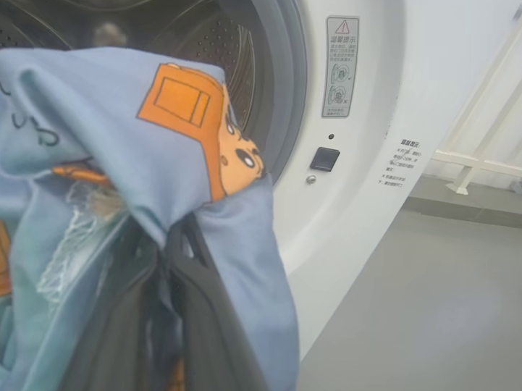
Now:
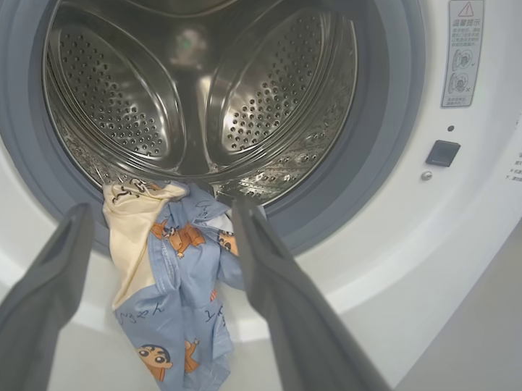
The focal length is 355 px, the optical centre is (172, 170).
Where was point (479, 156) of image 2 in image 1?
[356, 163]
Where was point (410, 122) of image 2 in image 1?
[296, 129]
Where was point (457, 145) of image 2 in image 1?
[337, 152]
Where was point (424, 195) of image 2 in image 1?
[309, 198]
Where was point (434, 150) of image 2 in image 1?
[317, 156]
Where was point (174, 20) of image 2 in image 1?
[93, 13]
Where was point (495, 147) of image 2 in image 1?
[369, 155]
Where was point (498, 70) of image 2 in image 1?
[369, 85]
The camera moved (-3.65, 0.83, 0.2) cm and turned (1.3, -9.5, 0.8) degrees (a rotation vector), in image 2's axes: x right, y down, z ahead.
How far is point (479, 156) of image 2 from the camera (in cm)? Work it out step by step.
In image 1: (356, 163)
Lens distortion: too large to triangulate
Depth by eye ≈ 26.9 cm
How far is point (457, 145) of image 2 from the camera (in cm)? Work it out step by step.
In image 1: (337, 152)
Lens distortion: too large to triangulate
Depth by eye ≈ 27.2 cm
